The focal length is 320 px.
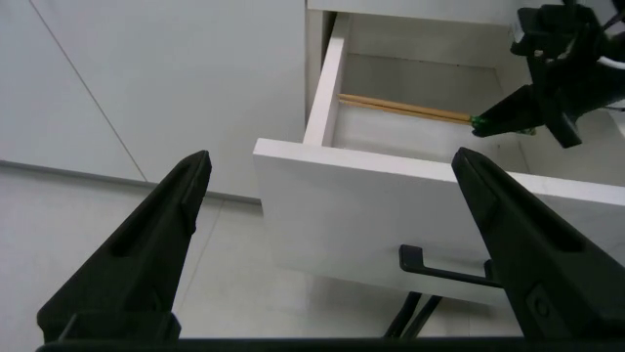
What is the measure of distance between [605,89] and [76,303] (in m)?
0.367

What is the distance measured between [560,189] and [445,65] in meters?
0.451

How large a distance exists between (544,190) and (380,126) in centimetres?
30.0

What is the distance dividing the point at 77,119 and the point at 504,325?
0.924 metres

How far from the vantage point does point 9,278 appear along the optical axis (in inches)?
27.97

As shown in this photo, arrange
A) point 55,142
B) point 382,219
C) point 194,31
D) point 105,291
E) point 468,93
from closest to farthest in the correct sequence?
point 105,291
point 382,219
point 194,31
point 468,93
point 55,142

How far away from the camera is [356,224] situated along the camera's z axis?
11.34 inches

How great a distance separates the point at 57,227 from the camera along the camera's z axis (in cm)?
78.2

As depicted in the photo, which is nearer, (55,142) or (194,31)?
(194,31)

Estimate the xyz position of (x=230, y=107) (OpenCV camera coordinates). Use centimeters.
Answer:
(-13.1, -11.5, 51.0)

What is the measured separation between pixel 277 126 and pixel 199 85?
13.6 centimetres

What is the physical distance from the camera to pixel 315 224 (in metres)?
0.298

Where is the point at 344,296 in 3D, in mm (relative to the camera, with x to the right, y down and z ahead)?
(67, 250, 669)

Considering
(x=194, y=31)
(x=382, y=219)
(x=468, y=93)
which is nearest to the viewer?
(x=382, y=219)

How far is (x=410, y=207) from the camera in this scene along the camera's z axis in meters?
0.256

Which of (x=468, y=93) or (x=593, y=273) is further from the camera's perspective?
(x=468, y=93)

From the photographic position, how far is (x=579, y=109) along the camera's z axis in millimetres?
281

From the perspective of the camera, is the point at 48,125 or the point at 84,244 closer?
the point at 48,125

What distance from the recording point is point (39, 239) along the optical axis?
766mm

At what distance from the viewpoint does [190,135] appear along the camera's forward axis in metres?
0.578

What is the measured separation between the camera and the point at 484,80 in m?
0.575

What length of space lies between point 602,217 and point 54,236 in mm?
1011

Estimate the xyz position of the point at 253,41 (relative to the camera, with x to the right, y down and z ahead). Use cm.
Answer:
(-7.8, -18.2, 42.0)
